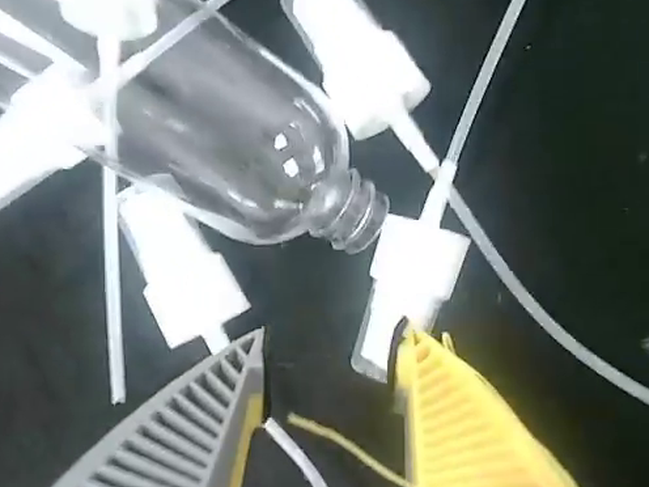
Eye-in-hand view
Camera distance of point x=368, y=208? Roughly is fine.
approximately 15cm
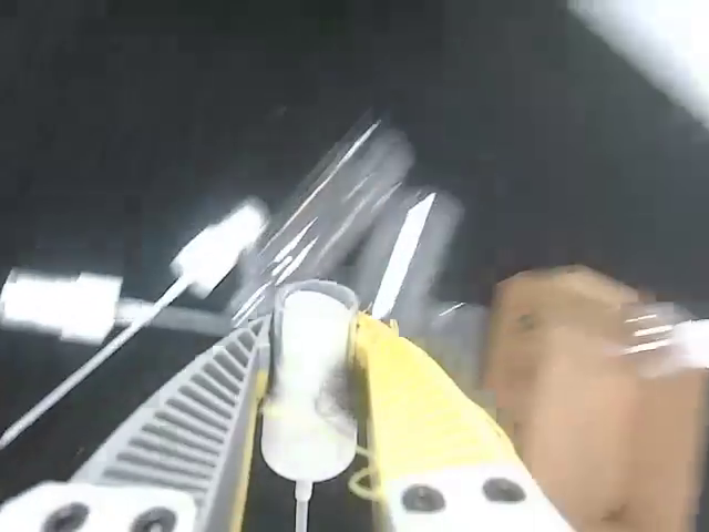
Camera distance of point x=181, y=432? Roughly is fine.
approximately 9cm
